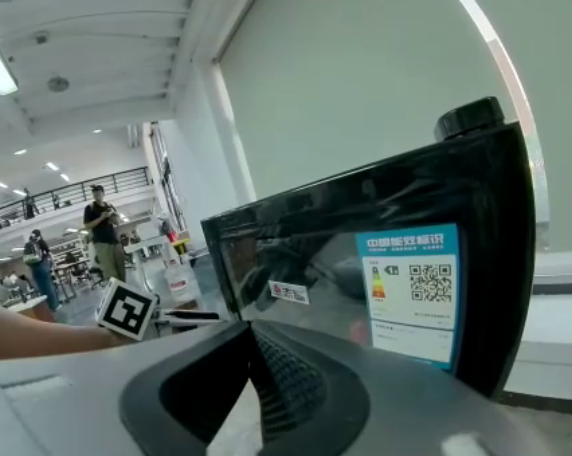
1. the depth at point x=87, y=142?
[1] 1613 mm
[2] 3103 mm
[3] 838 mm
[2]
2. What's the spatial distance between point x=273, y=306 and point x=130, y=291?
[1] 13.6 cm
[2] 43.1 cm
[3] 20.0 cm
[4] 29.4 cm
[3]
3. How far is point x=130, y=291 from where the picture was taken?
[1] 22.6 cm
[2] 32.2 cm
[1]
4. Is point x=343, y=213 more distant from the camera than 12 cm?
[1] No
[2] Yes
[2]
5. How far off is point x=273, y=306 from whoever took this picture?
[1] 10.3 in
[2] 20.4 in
[1]
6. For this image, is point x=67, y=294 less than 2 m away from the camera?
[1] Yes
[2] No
[2]
